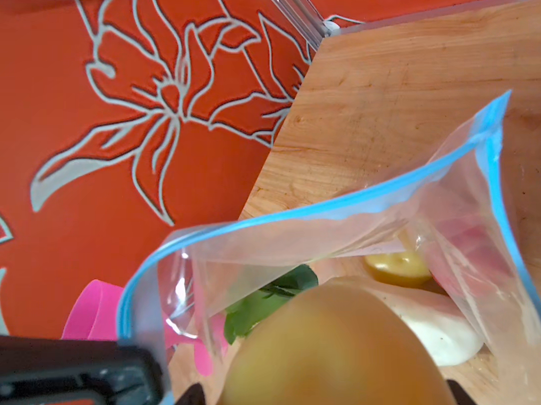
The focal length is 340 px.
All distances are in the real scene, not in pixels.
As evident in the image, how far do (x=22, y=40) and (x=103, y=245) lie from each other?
9.90 inches

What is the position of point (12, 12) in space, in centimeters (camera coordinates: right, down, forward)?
(-27.9, -19.7, 42.6)

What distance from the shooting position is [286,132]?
1.832ft

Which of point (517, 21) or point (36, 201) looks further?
point (36, 201)

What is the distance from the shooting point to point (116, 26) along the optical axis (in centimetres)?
48.0

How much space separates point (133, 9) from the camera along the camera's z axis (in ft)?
1.592

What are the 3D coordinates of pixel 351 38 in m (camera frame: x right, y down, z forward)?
(0.132, -0.245, 0.523)

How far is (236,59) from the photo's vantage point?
570 mm

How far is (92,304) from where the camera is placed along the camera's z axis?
1.409 feet

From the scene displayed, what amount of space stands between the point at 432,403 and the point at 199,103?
1.776ft

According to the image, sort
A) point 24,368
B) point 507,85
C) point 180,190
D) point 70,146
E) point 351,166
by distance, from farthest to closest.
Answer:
1. point 180,190
2. point 70,146
3. point 351,166
4. point 507,85
5. point 24,368

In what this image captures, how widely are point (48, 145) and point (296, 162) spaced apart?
12.30 inches

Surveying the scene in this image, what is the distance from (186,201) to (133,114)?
142 millimetres

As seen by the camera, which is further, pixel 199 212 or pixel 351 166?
pixel 199 212

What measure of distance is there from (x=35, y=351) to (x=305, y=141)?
44.2 cm

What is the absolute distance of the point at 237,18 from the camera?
55.8 centimetres

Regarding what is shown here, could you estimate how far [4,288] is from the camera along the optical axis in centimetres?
47.6

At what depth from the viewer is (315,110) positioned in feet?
1.706

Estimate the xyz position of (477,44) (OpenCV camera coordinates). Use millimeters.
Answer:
(232, -167, 345)

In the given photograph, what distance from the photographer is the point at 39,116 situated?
0.459 m

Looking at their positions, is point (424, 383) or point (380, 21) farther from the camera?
point (380, 21)

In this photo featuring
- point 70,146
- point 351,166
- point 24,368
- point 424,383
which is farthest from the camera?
point 70,146

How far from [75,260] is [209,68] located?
322 millimetres
